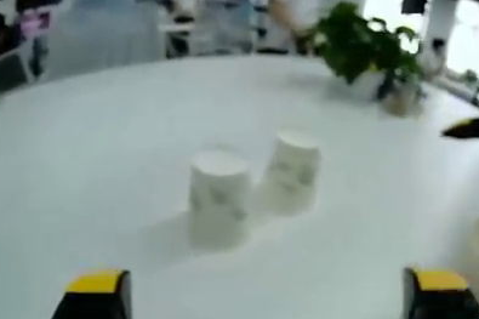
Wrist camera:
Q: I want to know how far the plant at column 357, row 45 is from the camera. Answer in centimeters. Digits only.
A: 63.5
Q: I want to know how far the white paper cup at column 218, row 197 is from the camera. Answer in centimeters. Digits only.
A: 21.8
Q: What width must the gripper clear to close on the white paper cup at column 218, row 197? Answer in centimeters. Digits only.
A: 5.6
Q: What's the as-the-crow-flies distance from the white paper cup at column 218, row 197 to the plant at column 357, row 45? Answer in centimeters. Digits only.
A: 62.7
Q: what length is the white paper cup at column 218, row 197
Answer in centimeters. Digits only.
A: 10.1
